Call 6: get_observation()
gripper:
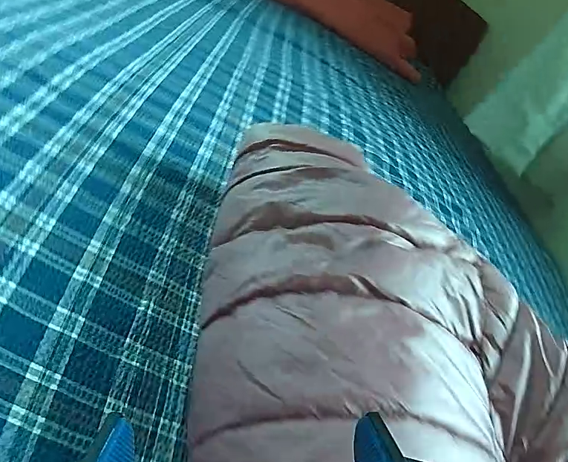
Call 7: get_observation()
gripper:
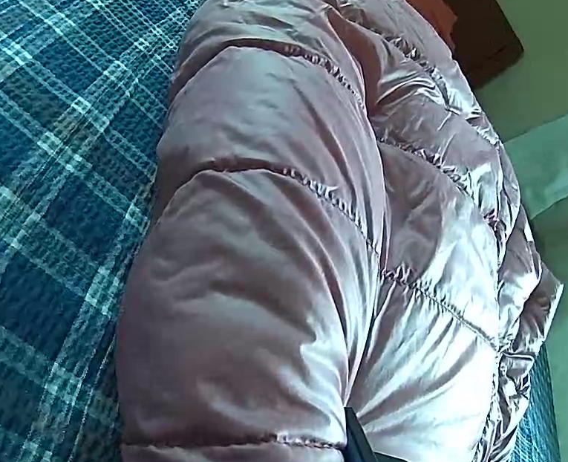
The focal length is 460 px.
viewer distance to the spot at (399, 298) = 13.2 cm.
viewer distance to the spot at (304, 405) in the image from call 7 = 9.0 cm.
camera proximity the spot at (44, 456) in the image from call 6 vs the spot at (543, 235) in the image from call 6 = The spot at (44, 456) in the image from call 6.
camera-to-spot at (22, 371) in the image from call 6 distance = 18.0 cm.
